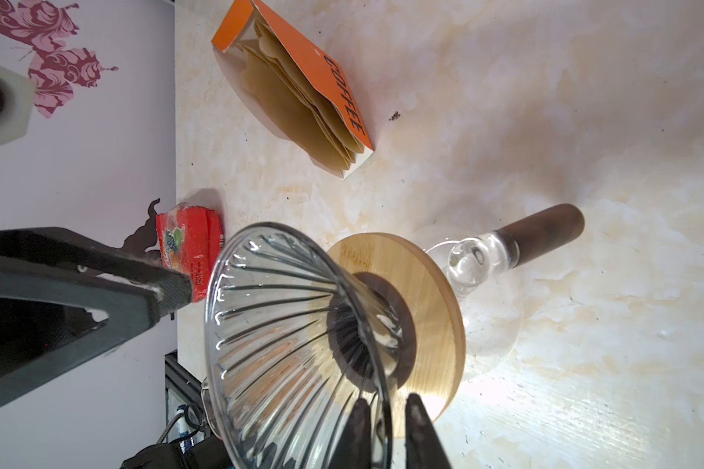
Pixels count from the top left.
Input: Does the wooden collar @ column 432, row 313 fail to be nearer the lens than the coffee filters @ column 278, row 94?
Output: no
Input: Someone who gets it right says the coffee filters @ column 278, row 94 is on which side of the gripper in the camera view, right or left?
Output: left
Input: If this image loads line by line from the top down, which of the coffee filters @ column 278, row 94 or the wooden collar @ column 432, row 313 appears on screen first?
Output: the coffee filters
